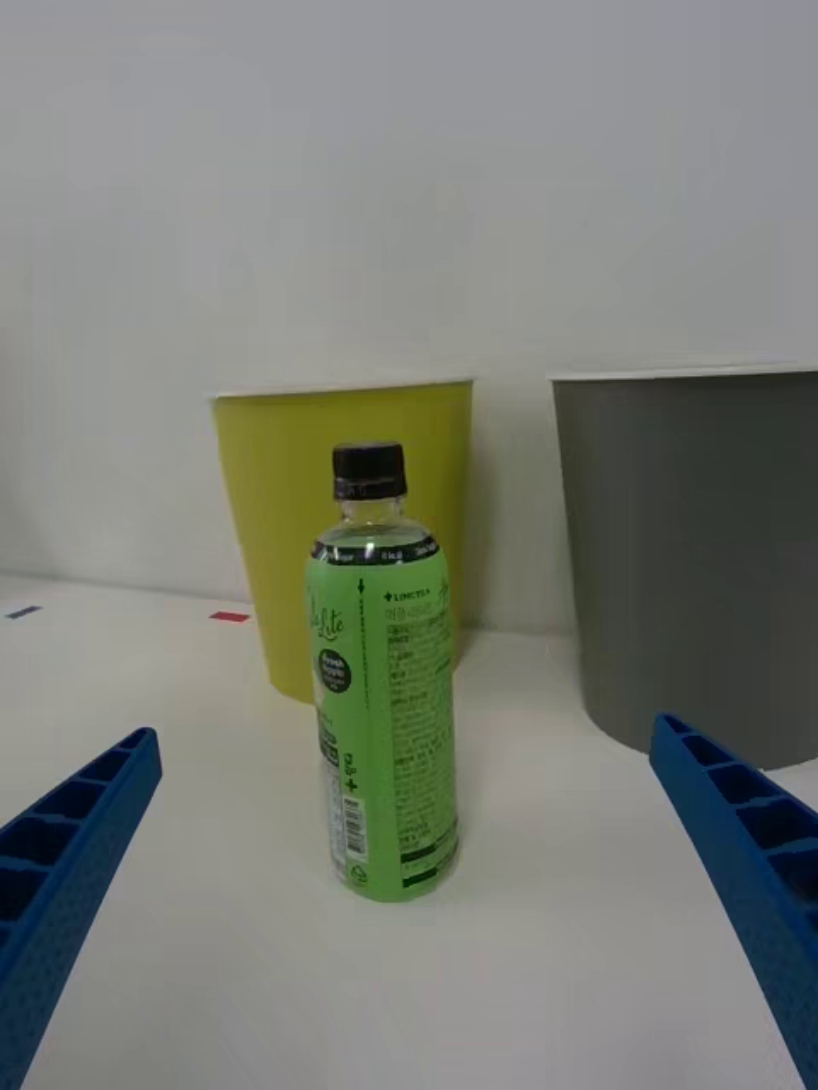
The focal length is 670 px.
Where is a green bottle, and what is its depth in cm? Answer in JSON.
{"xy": [375, 600], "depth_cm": 26.8}
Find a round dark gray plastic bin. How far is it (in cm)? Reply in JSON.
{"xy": [694, 542], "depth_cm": 34.6}
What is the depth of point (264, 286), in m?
0.61
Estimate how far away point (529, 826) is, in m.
0.35
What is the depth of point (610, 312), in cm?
50.2
